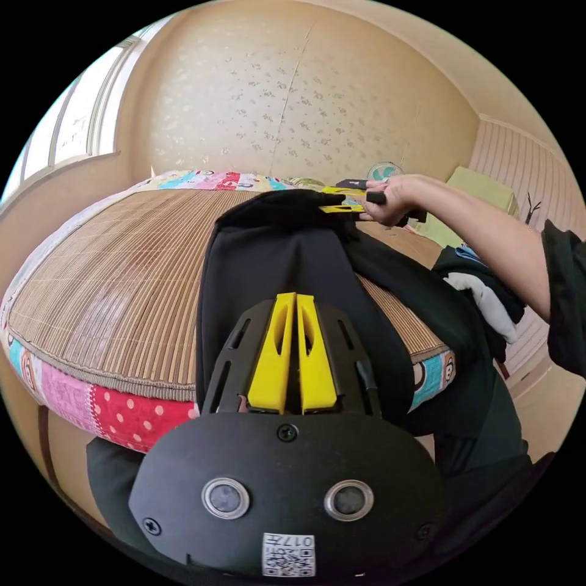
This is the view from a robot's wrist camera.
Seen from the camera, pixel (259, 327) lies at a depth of 0.09 metres.
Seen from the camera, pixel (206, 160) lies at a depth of 1.06 metres.
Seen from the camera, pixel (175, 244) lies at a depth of 0.26 metres.
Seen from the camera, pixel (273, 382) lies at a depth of 0.07 metres.
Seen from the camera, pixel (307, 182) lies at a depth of 1.16 metres.
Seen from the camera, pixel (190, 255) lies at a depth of 0.25 metres.
